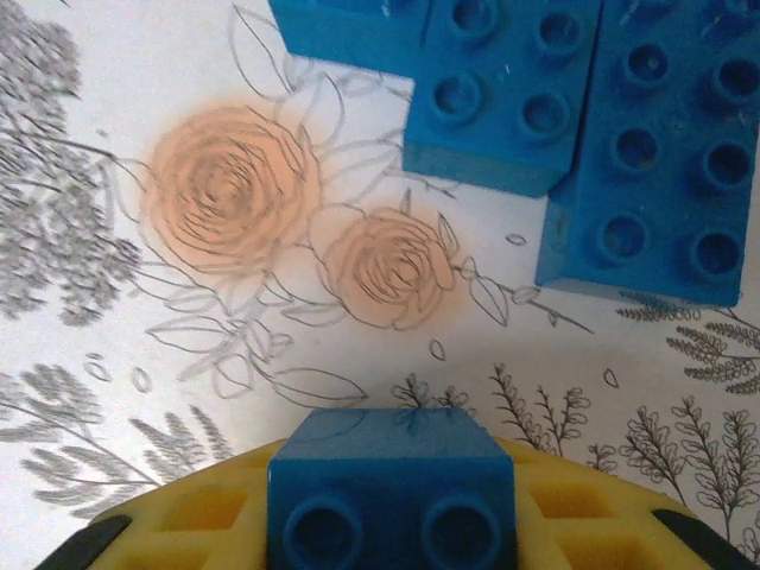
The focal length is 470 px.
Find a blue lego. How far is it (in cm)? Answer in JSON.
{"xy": [502, 77], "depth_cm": 8.5}
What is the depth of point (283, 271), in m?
0.103
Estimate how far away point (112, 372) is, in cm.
10.2
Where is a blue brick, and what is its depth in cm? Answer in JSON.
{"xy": [399, 489], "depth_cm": 6.4}
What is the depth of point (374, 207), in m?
0.104
